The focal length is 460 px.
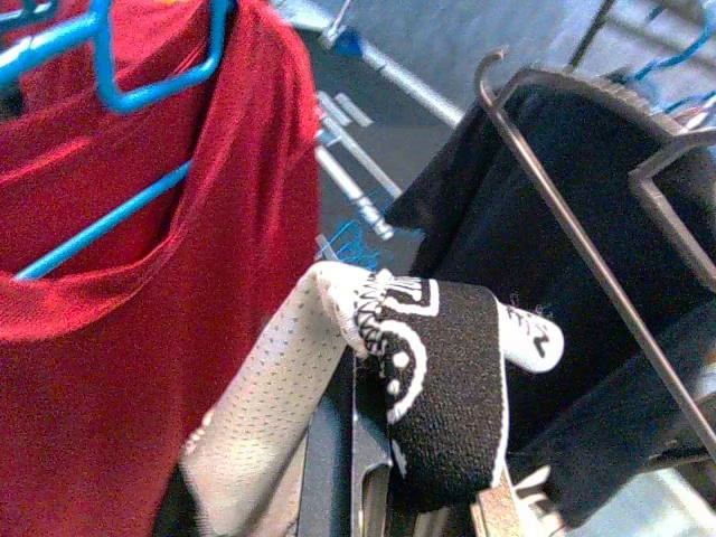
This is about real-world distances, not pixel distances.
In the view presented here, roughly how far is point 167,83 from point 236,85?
45 millimetres

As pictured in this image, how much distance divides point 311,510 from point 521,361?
45 mm

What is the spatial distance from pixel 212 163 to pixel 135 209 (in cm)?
4.8

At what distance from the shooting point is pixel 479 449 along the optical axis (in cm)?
6.2

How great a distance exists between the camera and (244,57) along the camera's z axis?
249 mm

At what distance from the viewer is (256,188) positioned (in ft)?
1.049

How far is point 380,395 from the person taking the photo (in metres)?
0.076

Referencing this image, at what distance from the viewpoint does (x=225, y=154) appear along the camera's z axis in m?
0.263

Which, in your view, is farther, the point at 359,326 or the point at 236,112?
the point at 236,112

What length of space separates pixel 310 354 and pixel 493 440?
0.152ft

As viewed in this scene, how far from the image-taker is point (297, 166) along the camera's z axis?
363mm

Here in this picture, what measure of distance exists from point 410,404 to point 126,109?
0.202m

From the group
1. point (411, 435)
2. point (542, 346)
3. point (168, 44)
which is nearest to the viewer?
point (411, 435)

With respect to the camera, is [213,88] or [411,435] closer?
[411,435]

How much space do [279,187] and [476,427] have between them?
0.992 feet

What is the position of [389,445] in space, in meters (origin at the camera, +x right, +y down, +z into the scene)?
(0.004, 0.027, 0.067)

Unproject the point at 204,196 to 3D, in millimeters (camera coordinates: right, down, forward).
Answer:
(-93, -42, 263)

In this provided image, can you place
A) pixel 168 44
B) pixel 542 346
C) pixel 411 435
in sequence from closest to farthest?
pixel 411 435 → pixel 542 346 → pixel 168 44

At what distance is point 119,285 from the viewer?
0.234 m

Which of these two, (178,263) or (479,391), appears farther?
(178,263)

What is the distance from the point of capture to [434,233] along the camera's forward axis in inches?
25.78

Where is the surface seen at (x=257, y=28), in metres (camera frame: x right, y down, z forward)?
(-0.058, -0.133, 0.249)

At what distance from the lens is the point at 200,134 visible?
25.3cm
